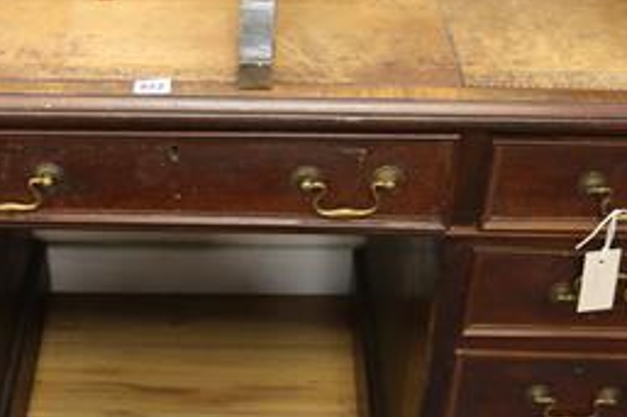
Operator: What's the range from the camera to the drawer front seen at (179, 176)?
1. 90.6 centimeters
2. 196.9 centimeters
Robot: 2
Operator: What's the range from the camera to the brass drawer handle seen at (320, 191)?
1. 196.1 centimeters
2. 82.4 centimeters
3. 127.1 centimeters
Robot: 1
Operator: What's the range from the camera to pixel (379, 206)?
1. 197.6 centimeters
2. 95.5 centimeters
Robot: 1
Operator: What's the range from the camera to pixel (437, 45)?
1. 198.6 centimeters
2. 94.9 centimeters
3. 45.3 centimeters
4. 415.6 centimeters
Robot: 1
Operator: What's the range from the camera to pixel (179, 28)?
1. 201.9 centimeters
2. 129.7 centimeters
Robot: 1
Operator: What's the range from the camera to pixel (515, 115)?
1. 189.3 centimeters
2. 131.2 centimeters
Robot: 1
